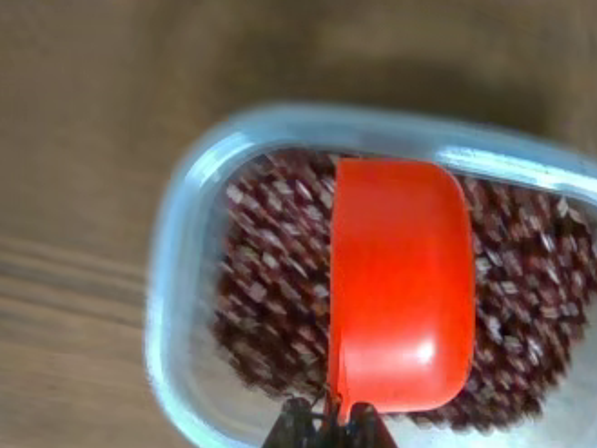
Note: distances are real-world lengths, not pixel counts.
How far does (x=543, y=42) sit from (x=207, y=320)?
6.62 inches

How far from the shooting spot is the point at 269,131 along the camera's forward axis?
16.8 cm

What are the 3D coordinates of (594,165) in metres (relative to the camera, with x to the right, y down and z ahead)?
(0.086, -0.017, 0.164)

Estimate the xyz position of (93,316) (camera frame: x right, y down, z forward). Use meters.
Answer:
(-0.088, 0.040, 0.262)

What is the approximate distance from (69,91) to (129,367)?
4.73 inches

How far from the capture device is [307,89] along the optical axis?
0.237m

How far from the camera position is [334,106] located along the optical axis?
0.780 ft

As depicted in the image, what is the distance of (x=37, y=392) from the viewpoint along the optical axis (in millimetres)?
270

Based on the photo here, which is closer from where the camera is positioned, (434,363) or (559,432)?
(434,363)

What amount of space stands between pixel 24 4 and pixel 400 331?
0.694ft

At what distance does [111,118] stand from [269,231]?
95mm

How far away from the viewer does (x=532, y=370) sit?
206 mm

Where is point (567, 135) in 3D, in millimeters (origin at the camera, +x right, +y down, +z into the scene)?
(111, -37, 234)

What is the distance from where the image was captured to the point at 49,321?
26.3cm

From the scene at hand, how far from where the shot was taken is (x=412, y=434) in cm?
20.8

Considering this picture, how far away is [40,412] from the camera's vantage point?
0.272 meters

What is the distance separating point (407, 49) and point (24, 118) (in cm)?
15.8

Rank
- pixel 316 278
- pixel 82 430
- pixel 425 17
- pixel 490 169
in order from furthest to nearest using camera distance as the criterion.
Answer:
pixel 82 430
pixel 425 17
pixel 316 278
pixel 490 169

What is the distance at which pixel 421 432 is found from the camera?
209 mm

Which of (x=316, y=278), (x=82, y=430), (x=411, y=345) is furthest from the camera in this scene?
(x=82, y=430)

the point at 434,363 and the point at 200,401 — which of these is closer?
the point at 434,363

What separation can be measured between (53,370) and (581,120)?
0.822 ft
